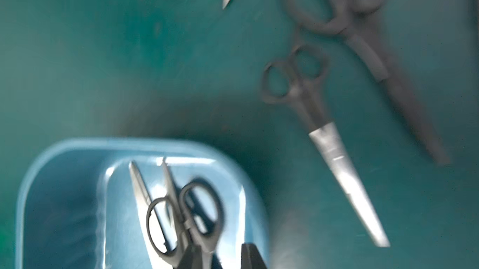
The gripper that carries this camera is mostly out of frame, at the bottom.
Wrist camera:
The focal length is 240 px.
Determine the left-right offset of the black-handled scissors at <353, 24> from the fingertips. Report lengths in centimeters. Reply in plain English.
My estimate is 10.4 cm right.
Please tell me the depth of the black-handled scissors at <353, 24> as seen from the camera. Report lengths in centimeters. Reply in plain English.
17.5 cm.
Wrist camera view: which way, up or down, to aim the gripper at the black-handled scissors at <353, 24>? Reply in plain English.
The answer is up.
